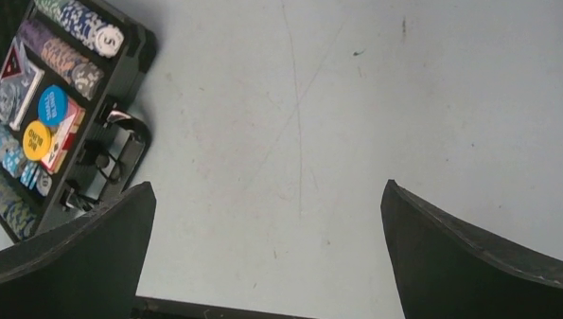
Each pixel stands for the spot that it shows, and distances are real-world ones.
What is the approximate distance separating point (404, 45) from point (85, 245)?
1.127ft

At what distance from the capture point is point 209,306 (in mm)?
448

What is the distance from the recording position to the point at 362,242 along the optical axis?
0.38 metres

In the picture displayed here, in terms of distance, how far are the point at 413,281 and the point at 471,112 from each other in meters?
0.27

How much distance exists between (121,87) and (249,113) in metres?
0.17

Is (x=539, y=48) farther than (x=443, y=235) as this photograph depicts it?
Yes

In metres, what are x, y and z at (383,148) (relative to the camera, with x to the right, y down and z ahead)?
(0.093, -0.011, 0.374)

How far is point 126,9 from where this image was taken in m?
0.54

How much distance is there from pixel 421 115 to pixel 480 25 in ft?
0.29

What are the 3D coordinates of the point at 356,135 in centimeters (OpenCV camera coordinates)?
(7.0, -2.3, 38.7)

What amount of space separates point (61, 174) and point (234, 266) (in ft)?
0.81

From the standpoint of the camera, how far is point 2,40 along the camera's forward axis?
0.57 meters

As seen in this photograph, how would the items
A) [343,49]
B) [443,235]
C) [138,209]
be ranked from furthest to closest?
[343,49]
[138,209]
[443,235]

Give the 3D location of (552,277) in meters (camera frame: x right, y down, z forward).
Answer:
(0.045, 0.020, 0.069)

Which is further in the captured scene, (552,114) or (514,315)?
(552,114)

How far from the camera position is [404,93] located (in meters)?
0.37

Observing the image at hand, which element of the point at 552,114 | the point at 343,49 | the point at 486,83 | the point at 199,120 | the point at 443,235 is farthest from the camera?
the point at 199,120

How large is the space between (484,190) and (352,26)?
193mm

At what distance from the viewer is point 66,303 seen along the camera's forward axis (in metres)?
0.09

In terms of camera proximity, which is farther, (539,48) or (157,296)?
(157,296)

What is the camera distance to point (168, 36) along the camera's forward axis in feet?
1.65

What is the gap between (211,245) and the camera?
0.45 m

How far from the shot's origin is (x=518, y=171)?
0.33 meters
